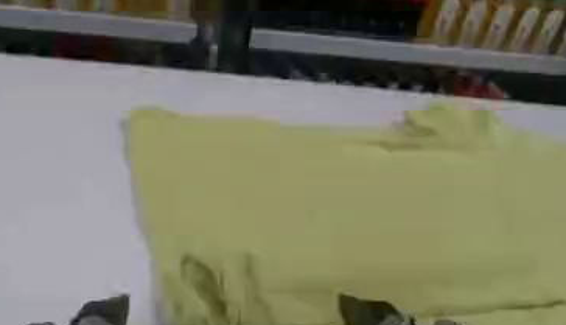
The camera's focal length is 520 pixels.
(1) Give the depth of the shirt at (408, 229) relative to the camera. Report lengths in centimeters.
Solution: 36.4 centimeters.
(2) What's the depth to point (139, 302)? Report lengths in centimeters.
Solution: 24.2 centimeters.
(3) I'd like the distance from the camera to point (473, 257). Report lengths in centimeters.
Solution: 35.0 centimeters.
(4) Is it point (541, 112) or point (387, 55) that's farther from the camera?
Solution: Point (387, 55).
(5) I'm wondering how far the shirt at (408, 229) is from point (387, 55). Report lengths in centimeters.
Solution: 92.5 centimeters.
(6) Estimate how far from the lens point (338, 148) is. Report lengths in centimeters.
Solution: 46.4 centimeters.
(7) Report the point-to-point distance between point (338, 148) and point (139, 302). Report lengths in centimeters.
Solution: 26.3 centimeters.
